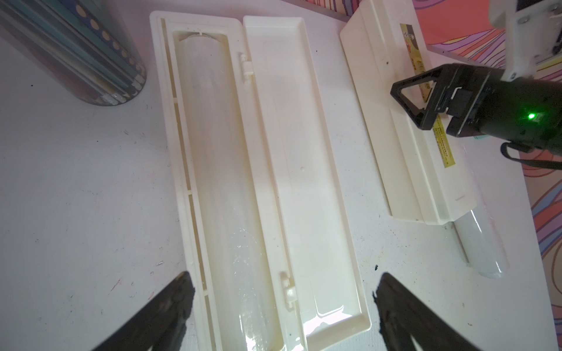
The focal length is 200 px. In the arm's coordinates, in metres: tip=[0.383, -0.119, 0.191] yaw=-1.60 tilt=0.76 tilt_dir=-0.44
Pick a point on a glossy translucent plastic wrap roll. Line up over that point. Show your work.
Glossy translucent plastic wrap roll: at (213, 151)
Spot straight below the gripper: (245, 251)
Gap right in the image ≈ -0.035 m
Gap up in the image ≈ 0.089 m
Image right, in the arm's axes = (cos(yaw), sin(yaw)) = (cos(-1.60), sin(-1.60)) = (-0.029, -1.000)
Image up, in the arm's axes = (-sin(yaw), cos(yaw)) = (1.000, -0.029)
Move = gap right · image right + gap up · image up = -0.035 · (-0.029, -1.000) + 0.089 · (1.000, -0.029) = (0.090, 0.032) m
New position = tip + move = (0.383, -0.119) + (0.090, 0.032) = (0.473, -0.087) m
Distance to move = √(0.090² + 0.032²) = 0.096 m
Lined up before the move (within 0.02 m)? 0.096 ≥ 0.02, so no
